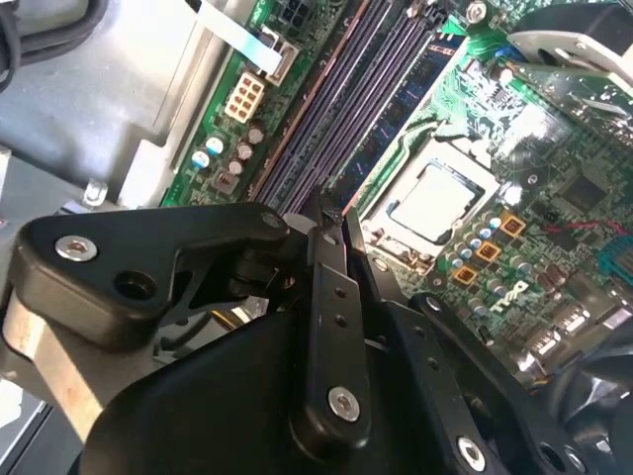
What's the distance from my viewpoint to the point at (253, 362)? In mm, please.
I'd say 72 mm.
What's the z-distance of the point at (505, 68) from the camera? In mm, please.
Roughly 165 mm from the viewpoint.
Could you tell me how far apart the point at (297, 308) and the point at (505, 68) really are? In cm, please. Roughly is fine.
Around 14 cm.
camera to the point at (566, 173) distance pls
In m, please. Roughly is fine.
About 0.20 m.
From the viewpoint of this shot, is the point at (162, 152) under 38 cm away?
yes
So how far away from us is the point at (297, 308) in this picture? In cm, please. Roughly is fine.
It's about 9 cm away.
